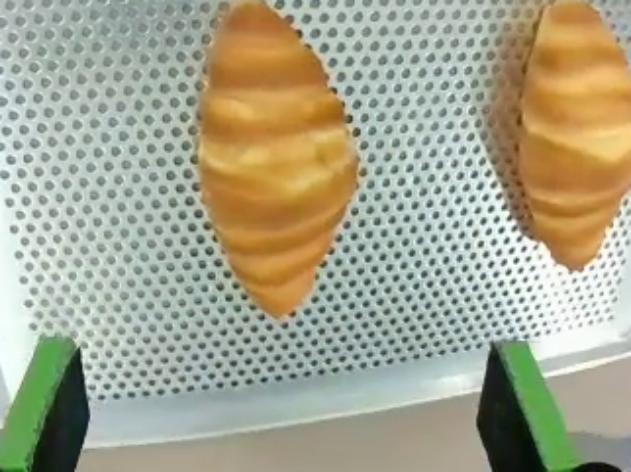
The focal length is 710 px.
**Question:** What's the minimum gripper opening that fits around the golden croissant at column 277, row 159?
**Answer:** roughly 6.6 cm

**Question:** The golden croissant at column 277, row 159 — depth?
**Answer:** roughly 28.4 cm

